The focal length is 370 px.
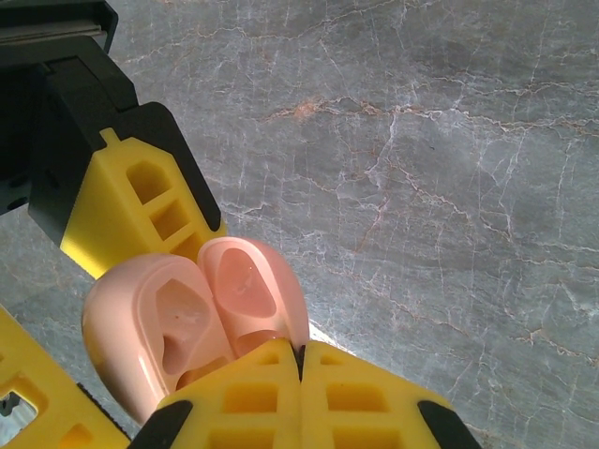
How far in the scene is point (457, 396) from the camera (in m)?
0.219

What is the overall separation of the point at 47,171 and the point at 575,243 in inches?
9.09

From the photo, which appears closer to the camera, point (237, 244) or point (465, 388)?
point (237, 244)

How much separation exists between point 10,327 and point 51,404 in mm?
17

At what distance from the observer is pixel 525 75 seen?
0.623 ft

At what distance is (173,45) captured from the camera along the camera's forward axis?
29.3cm

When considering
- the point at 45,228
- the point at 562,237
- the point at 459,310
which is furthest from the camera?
the point at 459,310

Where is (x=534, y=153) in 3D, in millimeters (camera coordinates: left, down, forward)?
(-125, -38, 191)

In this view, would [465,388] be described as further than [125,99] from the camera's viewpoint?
Yes

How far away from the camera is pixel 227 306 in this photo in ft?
0.304

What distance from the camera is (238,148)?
0.899ft

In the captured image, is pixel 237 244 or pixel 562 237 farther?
pixel 562 237

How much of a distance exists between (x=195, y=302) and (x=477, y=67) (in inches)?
7.76

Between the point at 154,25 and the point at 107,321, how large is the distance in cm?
30.1

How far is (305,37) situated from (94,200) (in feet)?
0.652

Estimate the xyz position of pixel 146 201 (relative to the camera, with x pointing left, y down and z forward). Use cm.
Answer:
(4.0, -0.6, 9.7)

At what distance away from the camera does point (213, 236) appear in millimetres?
109

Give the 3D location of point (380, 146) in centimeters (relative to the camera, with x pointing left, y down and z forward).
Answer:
(-5.0, -4.8, 22.7)

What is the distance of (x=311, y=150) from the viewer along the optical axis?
248 millimetres

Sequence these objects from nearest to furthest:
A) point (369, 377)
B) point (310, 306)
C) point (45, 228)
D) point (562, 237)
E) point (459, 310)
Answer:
point (369, 377) < point (45, 228) < point (562, 237) < point (459, 310) < point (310, 306)

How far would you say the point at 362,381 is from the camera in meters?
0.070

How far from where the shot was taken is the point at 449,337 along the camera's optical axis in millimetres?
219

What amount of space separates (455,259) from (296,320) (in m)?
0.155
